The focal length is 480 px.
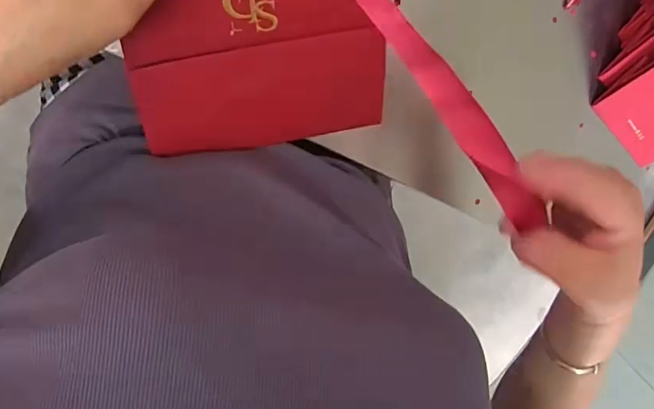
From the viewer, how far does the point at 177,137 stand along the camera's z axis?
259mm

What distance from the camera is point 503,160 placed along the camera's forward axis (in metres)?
0.22

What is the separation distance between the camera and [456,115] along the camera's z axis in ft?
0.72

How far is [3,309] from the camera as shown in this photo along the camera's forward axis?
0.17 metres

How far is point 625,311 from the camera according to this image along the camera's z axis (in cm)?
25.3

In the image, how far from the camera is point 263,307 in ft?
0.66

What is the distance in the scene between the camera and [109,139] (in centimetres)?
27.8

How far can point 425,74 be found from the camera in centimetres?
21.2
